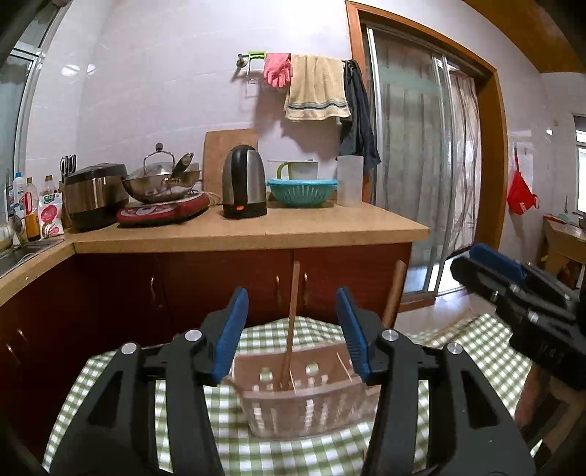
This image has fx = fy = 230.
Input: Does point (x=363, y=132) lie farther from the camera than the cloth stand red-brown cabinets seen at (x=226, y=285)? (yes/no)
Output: yes
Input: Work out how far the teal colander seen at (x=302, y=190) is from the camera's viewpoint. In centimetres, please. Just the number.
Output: 81.6
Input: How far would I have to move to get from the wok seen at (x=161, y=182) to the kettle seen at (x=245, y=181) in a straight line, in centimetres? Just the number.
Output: 29.0
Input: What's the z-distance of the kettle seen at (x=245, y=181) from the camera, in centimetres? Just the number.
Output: 65.5
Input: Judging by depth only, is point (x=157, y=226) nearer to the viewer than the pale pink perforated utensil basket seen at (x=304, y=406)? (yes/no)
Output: no
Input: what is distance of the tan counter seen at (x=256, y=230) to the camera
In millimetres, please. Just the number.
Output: 562
